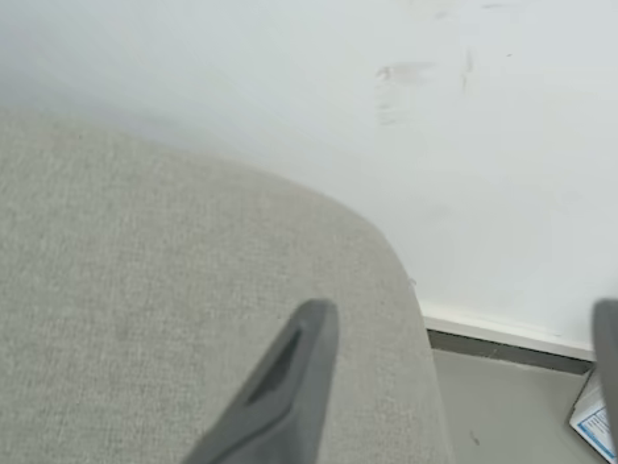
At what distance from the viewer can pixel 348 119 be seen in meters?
0.595

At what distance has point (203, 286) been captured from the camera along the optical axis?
1.195 feet

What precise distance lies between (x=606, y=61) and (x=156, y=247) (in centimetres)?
42.1

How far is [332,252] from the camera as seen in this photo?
0.440 metres

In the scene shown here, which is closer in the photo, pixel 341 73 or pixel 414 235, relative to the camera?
pixel 341 73

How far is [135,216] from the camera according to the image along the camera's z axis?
0.387 metres

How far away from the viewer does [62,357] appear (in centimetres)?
30.0

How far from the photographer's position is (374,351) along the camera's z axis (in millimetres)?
384

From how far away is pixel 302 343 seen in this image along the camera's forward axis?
0.097 metres

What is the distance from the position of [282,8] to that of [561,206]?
347mm

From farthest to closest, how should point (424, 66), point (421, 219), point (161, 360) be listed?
point (421, 219), point (424, 66), point (161, 360)

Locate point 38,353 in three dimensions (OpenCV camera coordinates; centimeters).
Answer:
(-11.2, 5.2, 29.8)

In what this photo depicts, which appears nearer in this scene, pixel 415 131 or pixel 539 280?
pixel 415 131

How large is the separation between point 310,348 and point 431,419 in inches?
11.51

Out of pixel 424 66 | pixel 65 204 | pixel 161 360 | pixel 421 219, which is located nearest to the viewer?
pixel 161 360

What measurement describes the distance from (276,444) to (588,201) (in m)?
0.652

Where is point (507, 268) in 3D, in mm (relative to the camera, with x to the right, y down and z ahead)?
(229, 40, 723)

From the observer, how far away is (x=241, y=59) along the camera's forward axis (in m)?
0.558

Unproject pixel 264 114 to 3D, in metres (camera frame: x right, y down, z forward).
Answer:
(-0.036, -0.102, 0.591)

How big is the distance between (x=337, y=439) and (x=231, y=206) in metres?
0.170

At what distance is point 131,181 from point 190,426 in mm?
169

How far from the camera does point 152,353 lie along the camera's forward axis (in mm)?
317

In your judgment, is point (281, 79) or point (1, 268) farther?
point (281, 79)
